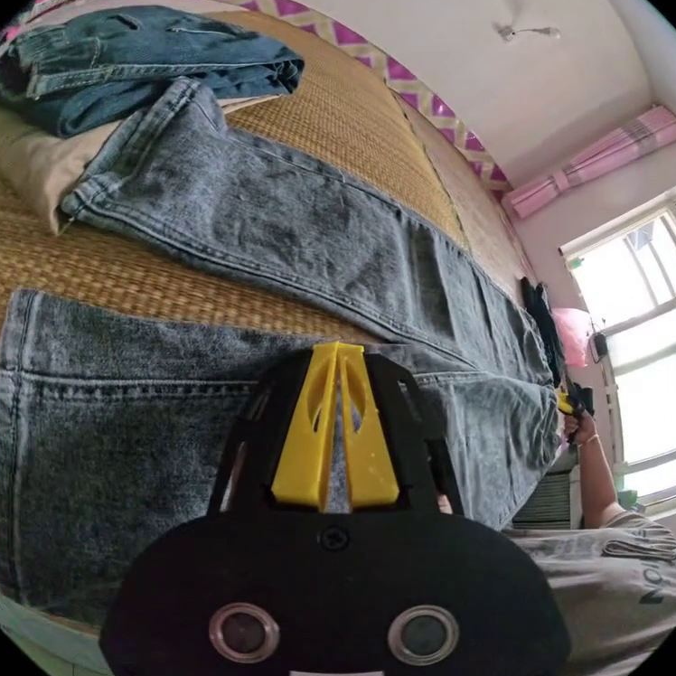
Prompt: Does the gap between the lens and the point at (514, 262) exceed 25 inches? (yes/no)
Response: yes

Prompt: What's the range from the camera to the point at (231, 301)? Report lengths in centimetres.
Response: about 14.8 centimetres

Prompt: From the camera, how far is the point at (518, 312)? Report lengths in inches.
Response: about 22.1 inches

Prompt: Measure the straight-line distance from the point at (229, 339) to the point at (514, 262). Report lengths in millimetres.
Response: about 1207 millimetres

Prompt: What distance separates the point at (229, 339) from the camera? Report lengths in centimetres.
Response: about 13.4 centimetres

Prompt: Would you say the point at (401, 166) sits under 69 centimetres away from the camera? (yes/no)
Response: yes

